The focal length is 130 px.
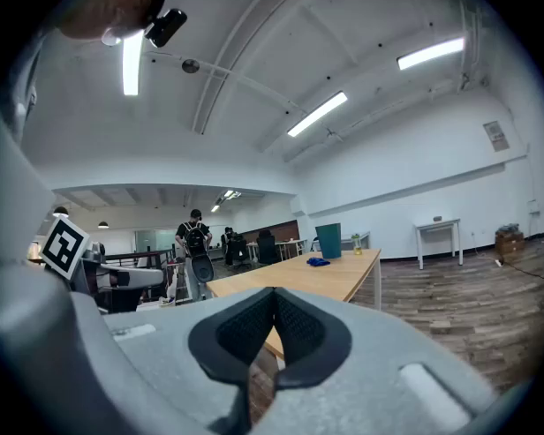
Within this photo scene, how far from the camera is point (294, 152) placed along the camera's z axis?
3.609 metres

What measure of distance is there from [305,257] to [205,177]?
225.6 cm

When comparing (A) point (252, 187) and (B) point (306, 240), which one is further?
(B) point (306, 240)

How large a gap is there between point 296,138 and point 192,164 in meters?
2.508

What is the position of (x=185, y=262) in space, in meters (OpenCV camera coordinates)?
(-1.439, 0.734, 1.916)

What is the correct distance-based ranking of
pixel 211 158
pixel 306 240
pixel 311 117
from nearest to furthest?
1. pixel 311 117
2. pixel 211 158
3. pixel 306 240

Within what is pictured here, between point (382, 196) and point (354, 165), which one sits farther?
point (354, 165)

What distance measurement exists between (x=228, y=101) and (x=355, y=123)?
263.9 centimetres

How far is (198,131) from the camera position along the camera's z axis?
2.385 m

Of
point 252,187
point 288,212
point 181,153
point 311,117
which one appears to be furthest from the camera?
point 288,212

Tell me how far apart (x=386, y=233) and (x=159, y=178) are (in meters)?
4.472

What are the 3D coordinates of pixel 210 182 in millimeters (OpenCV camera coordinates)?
(-1181, -682, 2402)

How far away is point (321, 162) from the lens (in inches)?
133.68

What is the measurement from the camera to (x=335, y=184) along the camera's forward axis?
124.07 inches

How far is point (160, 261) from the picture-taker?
1.727 metres

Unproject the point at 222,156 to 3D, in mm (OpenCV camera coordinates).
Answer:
(-1062, -1318, 2658)

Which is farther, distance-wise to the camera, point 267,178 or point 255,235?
point 255,235

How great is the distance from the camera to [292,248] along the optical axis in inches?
166.87

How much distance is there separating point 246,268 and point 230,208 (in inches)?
112.65

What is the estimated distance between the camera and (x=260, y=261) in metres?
3.320

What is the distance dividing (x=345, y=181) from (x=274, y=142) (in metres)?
1.968

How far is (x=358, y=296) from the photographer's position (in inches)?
56.57

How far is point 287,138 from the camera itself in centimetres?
307.7
